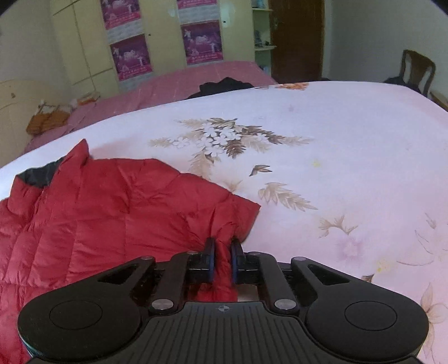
Question: Give me the range from the camera to the dark garment seen at (224, 86).
Answer: I'd estimate 0.861m.

Question: Is the flowered sheet seen at (322, 168) nearer than 0.12m to the camera or not? True or false?
Answer: false

Question: Less than 0.68m between the lens and the pink bedspread seen at (174, 84)? True or false?
Answer: false

Question: Would the jacket seen at (98, 212) be more than 0.1m from the camera in this shot? True or false?
Answer: true

Question: How much farther away does the spot at pixel (286, 74) sit than the spot at pixel (220, 150)?
Answer: 2.199m behind.

Question: So how much further back is the spot at pixel (335, 74) than the spot at pixel (281, 28), then?
Answer: The gap is 0.380m.

Question: what is distance between the flowered sheet seen at (322, 168) and the spot at pixel (335, 74)
Answer: approx 3.111m

Question: Guess how far the spot at pixel (346, 228) is from the lens.
Answer: 0.157m or so.

